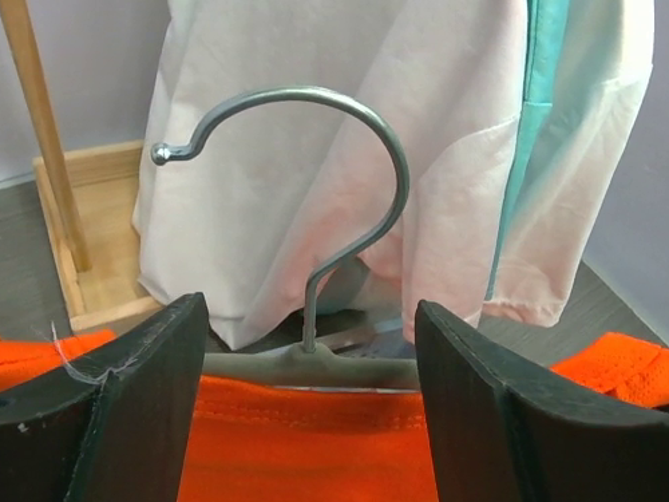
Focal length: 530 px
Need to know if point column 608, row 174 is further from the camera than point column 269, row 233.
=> Nope
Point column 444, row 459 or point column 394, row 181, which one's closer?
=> Point column 444, row 459 is in front.
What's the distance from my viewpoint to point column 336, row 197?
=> About 0.366 metres.
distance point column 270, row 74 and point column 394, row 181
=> About 0.161 metres.
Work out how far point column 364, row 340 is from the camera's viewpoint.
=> Maybe 0.530 metres.
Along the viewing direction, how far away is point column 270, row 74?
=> It's 0.428 metres away.
